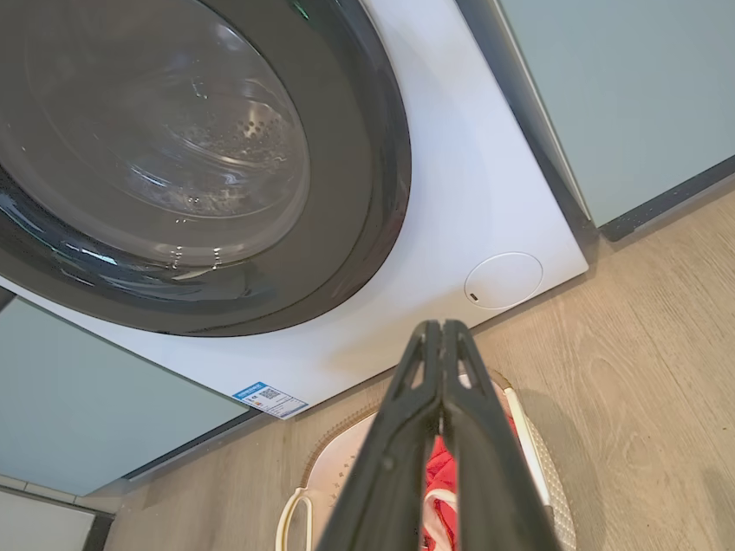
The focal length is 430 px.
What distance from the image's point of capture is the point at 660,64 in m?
0.390

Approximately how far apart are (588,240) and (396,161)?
394mm

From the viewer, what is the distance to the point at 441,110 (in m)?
0.413

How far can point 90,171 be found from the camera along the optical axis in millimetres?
488

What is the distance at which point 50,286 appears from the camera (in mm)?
531

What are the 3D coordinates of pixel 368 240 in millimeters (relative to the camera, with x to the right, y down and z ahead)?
(2, -39, 474)

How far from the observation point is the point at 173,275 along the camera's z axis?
0.555m

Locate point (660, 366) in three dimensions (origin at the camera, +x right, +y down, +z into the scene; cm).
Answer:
(34.7, 11.1, 46.4)

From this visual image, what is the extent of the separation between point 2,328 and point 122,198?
0.950ft

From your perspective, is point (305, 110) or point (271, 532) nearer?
point (305, 110)

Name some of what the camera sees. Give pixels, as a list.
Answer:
- basket [549,493]

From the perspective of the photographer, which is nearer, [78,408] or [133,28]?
[133,28]

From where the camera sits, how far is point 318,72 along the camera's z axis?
362mm

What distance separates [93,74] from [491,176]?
39.4 centimetres

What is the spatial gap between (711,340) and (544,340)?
20.7 centimetres

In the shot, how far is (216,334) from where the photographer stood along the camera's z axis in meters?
0.584

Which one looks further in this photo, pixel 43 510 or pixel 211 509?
pixel 43 510

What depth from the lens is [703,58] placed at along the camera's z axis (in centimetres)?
38.4
